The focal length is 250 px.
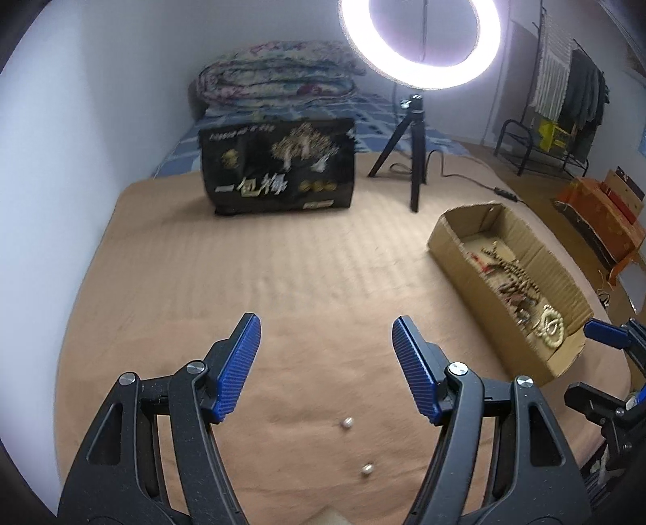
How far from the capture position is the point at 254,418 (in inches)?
7.52

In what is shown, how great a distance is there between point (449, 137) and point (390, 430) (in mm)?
2177

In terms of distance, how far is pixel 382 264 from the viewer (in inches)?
12.93

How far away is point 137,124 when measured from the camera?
1.495 feet

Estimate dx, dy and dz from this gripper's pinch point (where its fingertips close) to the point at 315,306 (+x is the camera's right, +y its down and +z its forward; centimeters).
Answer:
(-1.0, 2.4, 15.0)

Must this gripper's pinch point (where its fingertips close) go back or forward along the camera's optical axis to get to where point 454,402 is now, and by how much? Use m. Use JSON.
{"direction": "back", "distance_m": 0.071}

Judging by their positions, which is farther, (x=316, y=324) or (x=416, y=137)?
(x=416, y=137)

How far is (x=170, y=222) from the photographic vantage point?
1.232 ft

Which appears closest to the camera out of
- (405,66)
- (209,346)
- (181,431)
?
(181,431)

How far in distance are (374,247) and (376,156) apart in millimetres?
325

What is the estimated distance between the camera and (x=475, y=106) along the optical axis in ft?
5.013

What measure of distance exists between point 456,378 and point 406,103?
0.415 m

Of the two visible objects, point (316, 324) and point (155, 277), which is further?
point (155, 277)

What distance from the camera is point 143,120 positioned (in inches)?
18.94

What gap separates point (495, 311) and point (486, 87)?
219.7 cm

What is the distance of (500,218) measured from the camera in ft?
1.152

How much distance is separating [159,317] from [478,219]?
1.597 feet

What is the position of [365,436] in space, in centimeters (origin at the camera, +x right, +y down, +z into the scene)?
(3.8, 16.7, 18.3)

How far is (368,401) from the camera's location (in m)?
0.207

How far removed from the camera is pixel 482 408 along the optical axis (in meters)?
0.051

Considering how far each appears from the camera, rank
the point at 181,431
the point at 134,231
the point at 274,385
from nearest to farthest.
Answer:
the point at 181,431
the point at 274,385
the point at 134,231

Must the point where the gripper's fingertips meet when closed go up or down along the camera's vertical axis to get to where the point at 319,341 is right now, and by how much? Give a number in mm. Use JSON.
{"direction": "down", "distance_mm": 56}

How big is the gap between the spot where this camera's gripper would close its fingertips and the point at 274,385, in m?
0.135

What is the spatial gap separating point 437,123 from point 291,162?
1840 mm

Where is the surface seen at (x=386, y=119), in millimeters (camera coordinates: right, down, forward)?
(256, -560, 897)

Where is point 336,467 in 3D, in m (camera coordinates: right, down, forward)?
(0.011, 0.189, 0.163)

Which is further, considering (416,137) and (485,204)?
(416,137)
